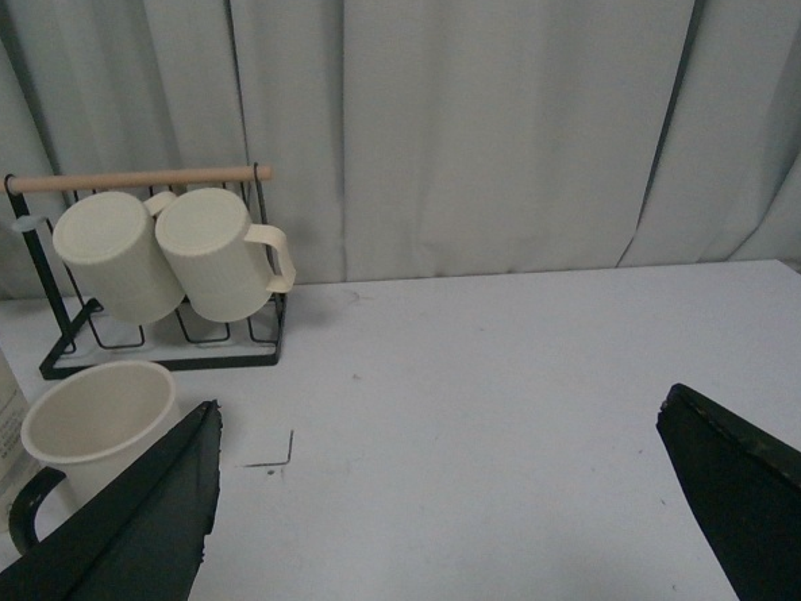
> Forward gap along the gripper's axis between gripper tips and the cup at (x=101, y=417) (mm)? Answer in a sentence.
Along the tool axis, the cup at (x=101, y=417) sits beyond the tool tip by 212 millimetres.
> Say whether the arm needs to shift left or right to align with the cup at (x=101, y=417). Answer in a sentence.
Relative to the gripper, the cup at (x=101, y=417) is on the left.
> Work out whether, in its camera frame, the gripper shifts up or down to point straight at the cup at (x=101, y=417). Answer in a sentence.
In my own camera frame, to point at the cup at (x=101, y=417) I have to go down.
